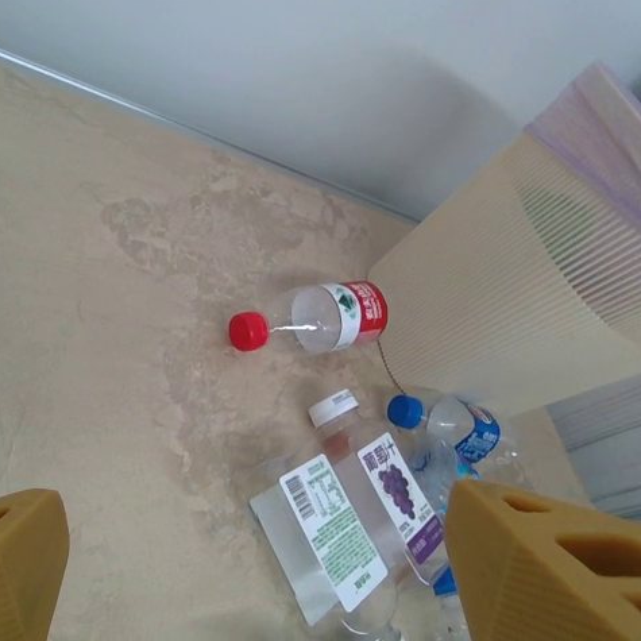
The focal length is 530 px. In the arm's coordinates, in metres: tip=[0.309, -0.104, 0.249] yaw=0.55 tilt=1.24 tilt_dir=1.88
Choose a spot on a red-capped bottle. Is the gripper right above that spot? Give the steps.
Red-capped bottle: pixel (320, 316)
Spot straight below the gripper: left of the image
Error right in the image ≈ 0.197 m
Error up in the image ≈ 0.268 m
Image right, in the arm's axes = (cos(yaw), sin(yaw)) = (cos(0.55), sin(0.55)) = (0.853, 0.523)
Image up, in the arm's axes = (-sin(yaw), cos(yaw)) = (-0.523, 0.853)
Move = error right × image right + error up × image up = 0.197 × (0.853, 0.523) + 0.268 × (-0.523, 0.853) = (0.028, 0.332) m
Target = tip + move = (0.309, -0.104) + (0.028, 0.332) = (0.337, 0.228) m
Distance to move = √(0.028² + 0.332²) = 0.333 m
Lined up (within 0.02 m)? 0.333 ≥ 0.02, so no
